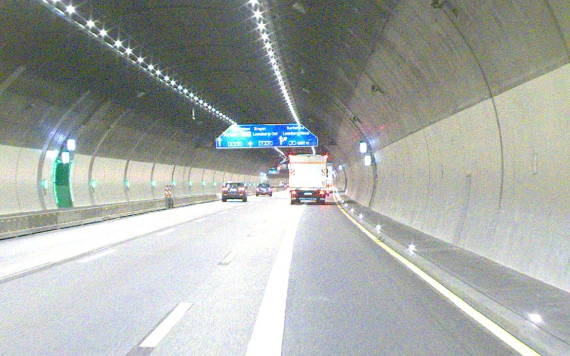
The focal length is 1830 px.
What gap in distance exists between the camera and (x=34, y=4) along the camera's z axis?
5849cm

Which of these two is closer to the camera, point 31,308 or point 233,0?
point 31,308

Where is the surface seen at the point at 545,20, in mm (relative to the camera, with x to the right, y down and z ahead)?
(3668, -2211, 25831)

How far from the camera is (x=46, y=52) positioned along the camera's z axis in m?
69.6

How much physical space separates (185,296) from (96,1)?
4054 centimetres

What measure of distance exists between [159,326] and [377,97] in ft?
187

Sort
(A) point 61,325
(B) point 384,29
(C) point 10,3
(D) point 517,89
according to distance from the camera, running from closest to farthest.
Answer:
(A) point 61,325 → (D) point 517,89 → (B) point 384,29 → (C) point 10,3

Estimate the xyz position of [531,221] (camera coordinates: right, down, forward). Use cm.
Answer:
(418, 72, 3107)

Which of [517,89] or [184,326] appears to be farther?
[517,89]

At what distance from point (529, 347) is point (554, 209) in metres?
11.3

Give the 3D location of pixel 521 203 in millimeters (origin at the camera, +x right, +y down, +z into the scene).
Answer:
(4267, 458, 33070)

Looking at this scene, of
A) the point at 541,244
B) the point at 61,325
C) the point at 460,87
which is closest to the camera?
the point at 61,325

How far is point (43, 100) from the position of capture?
77.8 m

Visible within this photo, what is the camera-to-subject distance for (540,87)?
29.1 m

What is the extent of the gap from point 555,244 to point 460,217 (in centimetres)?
1847

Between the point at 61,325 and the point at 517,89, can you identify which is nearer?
the point at 61,325

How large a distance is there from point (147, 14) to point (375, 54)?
15.2 m

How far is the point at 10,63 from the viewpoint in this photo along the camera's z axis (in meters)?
65.9

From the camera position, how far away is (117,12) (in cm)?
6838

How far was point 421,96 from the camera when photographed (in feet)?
182

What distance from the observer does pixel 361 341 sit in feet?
57.4

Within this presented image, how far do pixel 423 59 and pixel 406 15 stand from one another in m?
5.17

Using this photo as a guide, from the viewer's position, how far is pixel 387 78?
6260 centimetres
